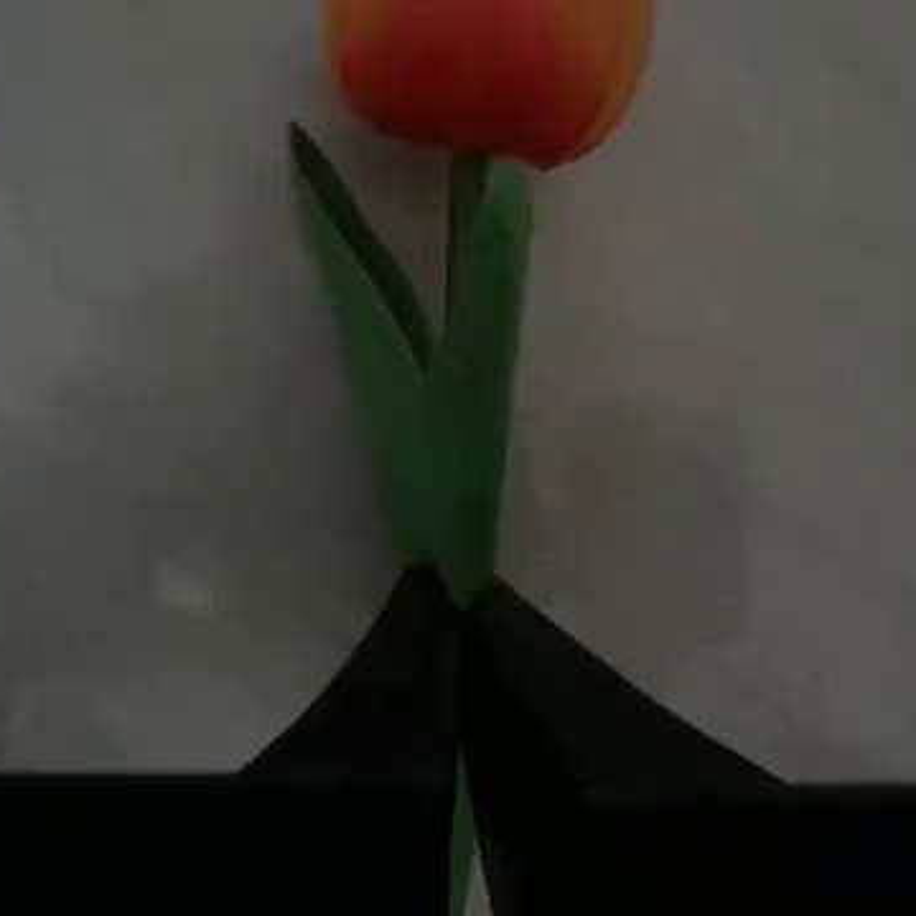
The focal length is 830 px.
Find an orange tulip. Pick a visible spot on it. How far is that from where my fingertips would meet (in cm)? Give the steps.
Where the fingertips would meet: at (458, 601), depth ~ 10.9 cm
Orange tulip: at (499, 77), depth ~ 8.5 cm
Ahead = object depth - fingertip depth = 8.5 - 10.9 = -2.4 cm
Right of the fingertips ~ 0.2 cm
Down from the fingertips ~ -5.8 cm
Straight-line distance = sqrt(ahead**2 + right**2 + down**2) = sqrt((-2.4)**2 + 0.2**2 + (-5.8)**2) = 6.3 cm
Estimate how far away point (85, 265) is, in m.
0.107
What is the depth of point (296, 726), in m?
0.066
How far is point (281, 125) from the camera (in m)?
0.105
